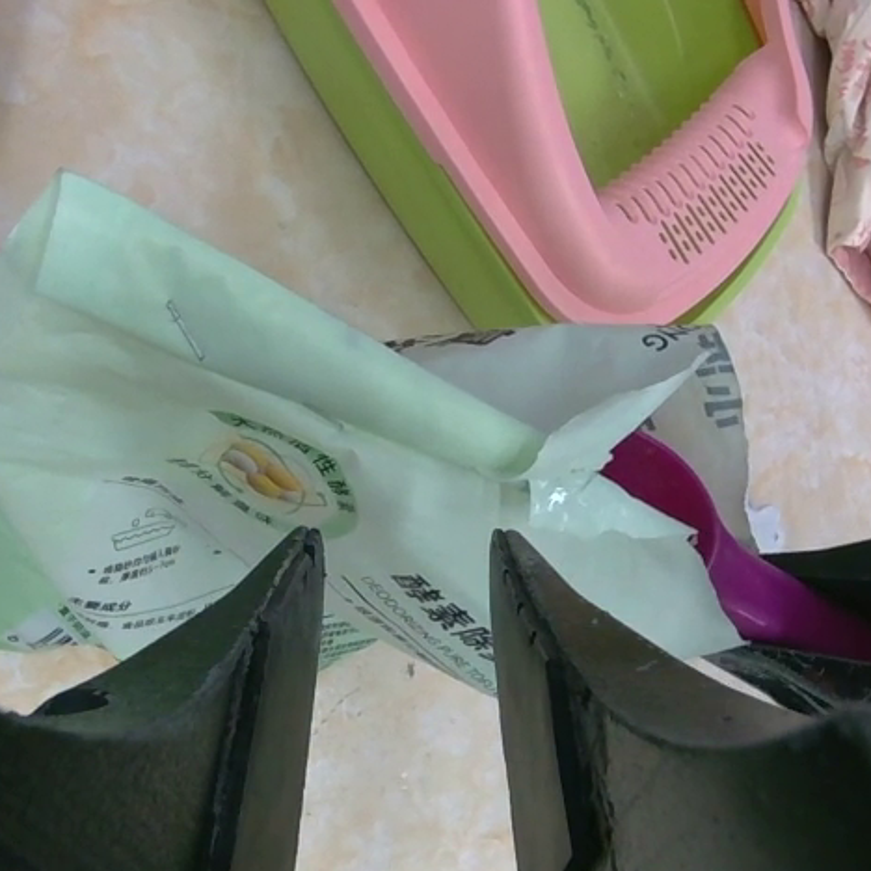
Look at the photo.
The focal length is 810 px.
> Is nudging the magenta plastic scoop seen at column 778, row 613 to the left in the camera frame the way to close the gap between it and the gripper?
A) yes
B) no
A
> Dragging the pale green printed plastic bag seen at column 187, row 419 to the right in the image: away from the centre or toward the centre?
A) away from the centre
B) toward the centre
B
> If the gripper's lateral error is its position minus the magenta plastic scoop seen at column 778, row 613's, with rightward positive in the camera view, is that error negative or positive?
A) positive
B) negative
B
